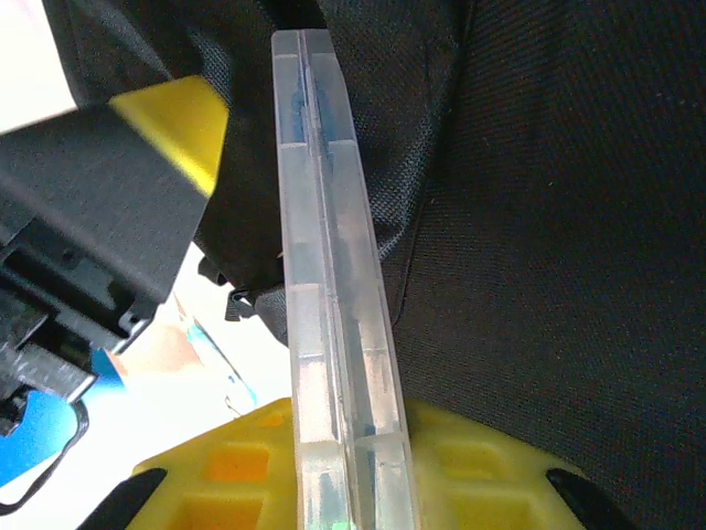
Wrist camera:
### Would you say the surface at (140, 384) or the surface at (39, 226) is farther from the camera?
surface at (140, 384)

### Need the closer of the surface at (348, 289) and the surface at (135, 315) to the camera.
surface at (348, 289)

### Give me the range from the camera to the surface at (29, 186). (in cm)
10.4

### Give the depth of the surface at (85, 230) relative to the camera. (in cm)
11.2

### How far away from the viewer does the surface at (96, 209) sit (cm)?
11.3

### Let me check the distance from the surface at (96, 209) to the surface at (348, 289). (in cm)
7.9

